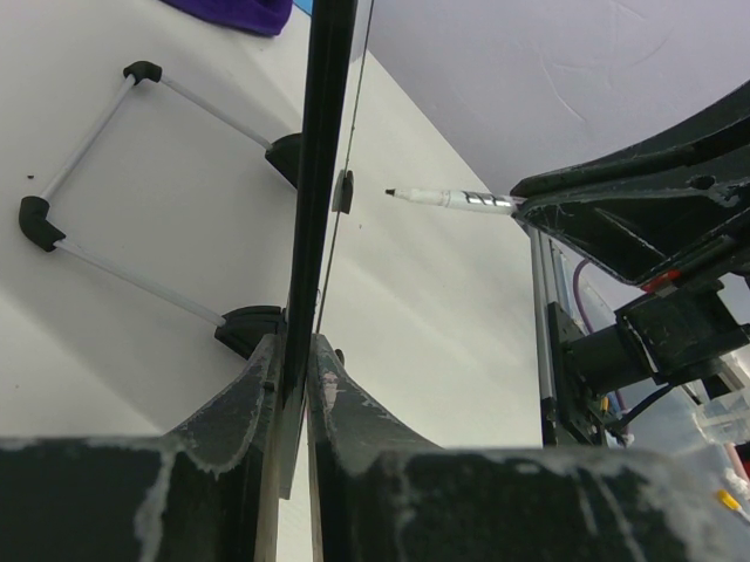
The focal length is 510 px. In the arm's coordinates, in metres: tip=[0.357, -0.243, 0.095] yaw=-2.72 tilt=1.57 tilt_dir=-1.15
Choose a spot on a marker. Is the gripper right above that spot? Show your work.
Marker: at (474, 201)
Spot straight below the gripper: (157, 444)
Offset right in the image ≈ 0.111 m
Offset up in the image ≈ 0.125 m
Image right, in the arm's axes = (cos(yaw), sin(yaw)) = (cos(-2.72), sin(-2.72)) = (-0.912, -0.409)
Image up, in the arm's axes = (-sin(yaw), cos(yaw)) = (0.409, -0.912)
Move = offset right × image right + offset up × image up = 0.111 × (-0.912, -0.409) + 0.125 × (0.409, -0.912) = (-0.050, -0.159) m
Goal = tip + move = (0.357, -0.243) + (-0.050, -0.159) = (0.307, -0.402) m
Distance to move = √((-0.050)² + (-0.159)²) = 0.167 m
Lined up (within 0.02 m)? 0.167 ≥ 0.02, so no
